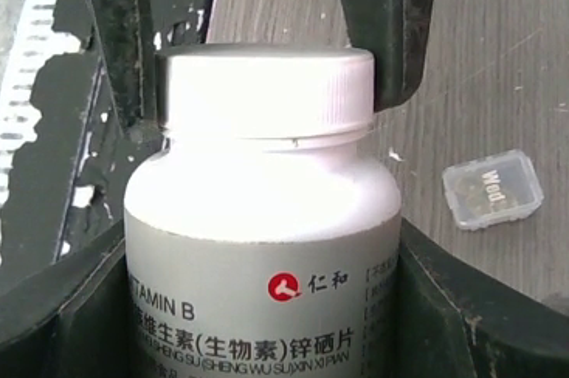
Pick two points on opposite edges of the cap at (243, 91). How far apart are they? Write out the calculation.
Real size ≈ 3.4 cm
Opposite edges: (162, 91), (372, 91)
Apparent size = 372 - 162 = 210 px
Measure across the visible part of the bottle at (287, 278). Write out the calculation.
Real size ≈ 4.4 cm
Opposite edges: (131, 278), (393, 278)
Apparent size = 393 - 131 = 262 px
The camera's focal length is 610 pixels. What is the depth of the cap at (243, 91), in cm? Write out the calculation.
Depth = focal length * real size / apparent size = 610 * 3.4 / 210 = 9.9 cm
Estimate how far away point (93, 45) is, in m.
0.373
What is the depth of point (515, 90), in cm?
30.9
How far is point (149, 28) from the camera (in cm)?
9.1
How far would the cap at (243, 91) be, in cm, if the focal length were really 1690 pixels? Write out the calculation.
Depth = focal length * real size / apparent size = 1690 * 3.4 / 210 = 27.4 cm
